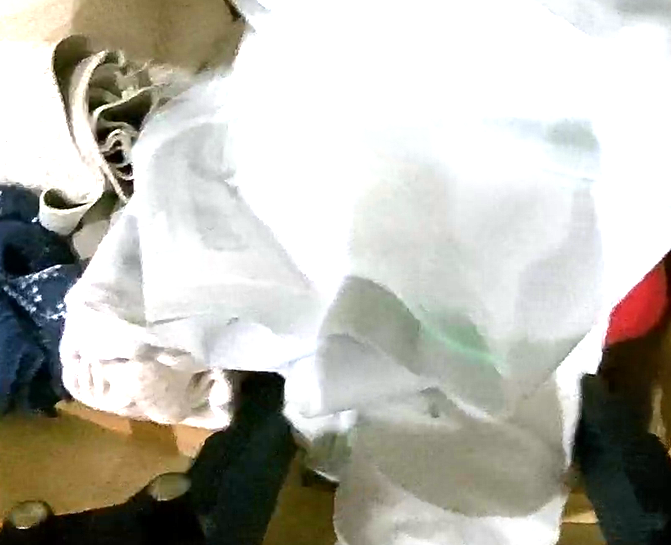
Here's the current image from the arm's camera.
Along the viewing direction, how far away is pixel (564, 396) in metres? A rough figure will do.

0.10 meters.

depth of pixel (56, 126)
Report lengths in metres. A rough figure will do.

0.13 meters.

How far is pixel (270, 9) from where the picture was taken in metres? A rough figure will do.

0.09 meters.

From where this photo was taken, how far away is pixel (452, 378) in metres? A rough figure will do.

0.10 meters.

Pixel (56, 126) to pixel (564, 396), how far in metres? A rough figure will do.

0.15 meters.

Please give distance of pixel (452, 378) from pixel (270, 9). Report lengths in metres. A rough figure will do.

0.08 meters.

